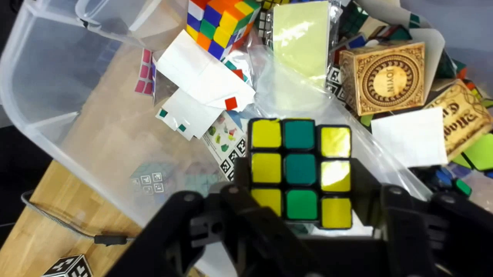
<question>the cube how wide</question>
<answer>5.1 centimeters</answer>
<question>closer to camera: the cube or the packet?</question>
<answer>the cube</answer>
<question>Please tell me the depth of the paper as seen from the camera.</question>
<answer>26.5 centimeters</answer>
